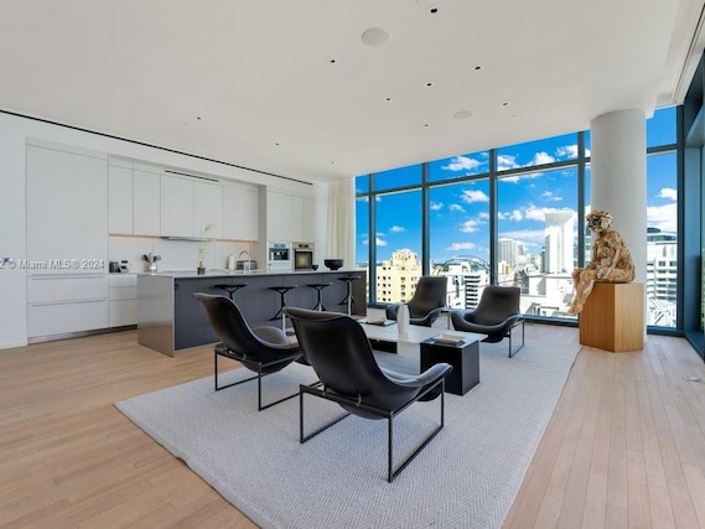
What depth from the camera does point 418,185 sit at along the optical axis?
766cm

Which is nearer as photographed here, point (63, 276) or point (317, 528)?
point (317, 528)

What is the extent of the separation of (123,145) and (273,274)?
3169mm

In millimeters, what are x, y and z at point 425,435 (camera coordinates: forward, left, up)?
(2299, -465, -1092)

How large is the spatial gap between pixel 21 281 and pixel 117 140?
2448 millimetres

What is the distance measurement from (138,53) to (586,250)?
6.47 metres

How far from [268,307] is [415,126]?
3497mm

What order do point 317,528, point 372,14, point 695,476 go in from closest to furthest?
point 317,528 < point 695,476 < point 372,14

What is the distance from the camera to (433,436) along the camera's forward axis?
2.27 metres

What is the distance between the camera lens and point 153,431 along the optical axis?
234cm

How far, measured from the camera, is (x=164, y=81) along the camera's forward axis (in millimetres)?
3828

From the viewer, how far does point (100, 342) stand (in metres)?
4.91

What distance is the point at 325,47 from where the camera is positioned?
128 inches

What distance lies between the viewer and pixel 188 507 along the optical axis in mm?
1663

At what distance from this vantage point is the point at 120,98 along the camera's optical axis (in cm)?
421

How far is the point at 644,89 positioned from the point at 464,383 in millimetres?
4058

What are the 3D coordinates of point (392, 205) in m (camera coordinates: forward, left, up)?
(8.23, -0.90, 1.37)

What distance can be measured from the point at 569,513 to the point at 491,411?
1.03m

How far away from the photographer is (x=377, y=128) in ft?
17.4

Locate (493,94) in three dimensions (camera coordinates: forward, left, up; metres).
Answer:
(4.26, -1.66, 2.01)

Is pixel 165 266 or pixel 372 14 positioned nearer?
pixel 372 14

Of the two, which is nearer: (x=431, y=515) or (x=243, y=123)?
(x=431, y=515)

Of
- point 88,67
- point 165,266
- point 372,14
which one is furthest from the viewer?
point 165,266
